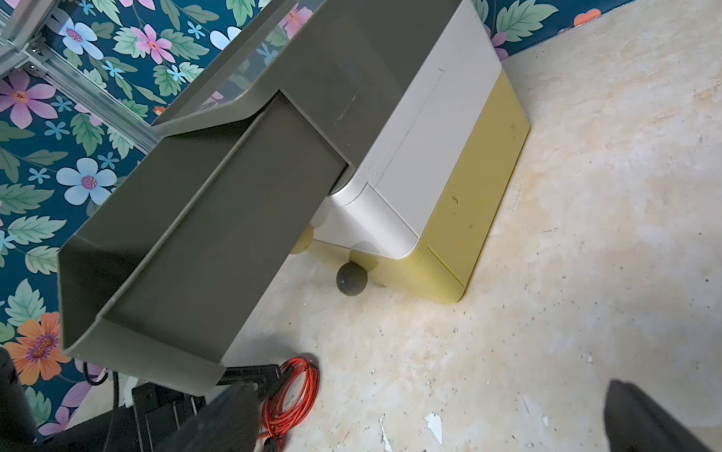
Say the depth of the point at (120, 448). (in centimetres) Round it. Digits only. 29
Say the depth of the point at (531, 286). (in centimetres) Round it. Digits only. 27
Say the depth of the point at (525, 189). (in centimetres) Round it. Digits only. 32
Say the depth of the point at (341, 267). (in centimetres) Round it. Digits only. 38
